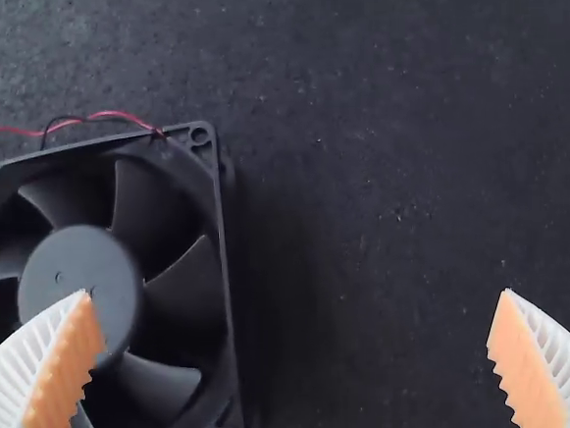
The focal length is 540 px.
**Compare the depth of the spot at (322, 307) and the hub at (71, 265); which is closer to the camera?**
the hub at (71, 265)

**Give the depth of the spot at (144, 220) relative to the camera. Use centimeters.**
15.4 cm

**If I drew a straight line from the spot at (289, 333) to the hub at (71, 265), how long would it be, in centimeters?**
7.1 cm

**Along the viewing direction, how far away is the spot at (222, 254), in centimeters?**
14.3 cm

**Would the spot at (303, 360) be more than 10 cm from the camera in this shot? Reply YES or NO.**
YES

